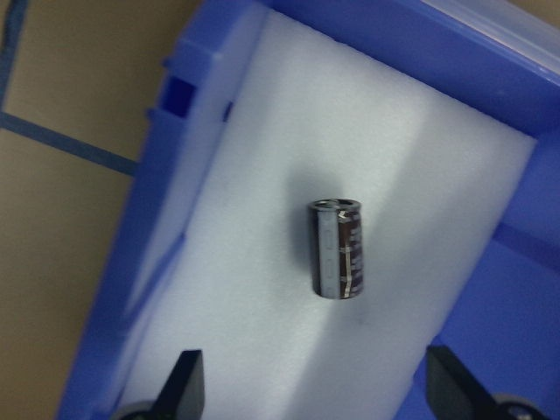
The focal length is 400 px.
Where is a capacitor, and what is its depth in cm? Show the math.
Position in the image: (335, 219)
Opposite edges: (334, 198), (337, 298)
Size in the image = √((337 - 334)² + (298 - 198)²) = 100 px
Actual size ≈ 6.0 cm
Depth = focal length × actual size / size in the image = 400 × 6.0 / 100 = 24.0 cm
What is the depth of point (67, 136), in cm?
24.2
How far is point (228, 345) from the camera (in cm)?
27.5
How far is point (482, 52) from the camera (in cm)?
19.8
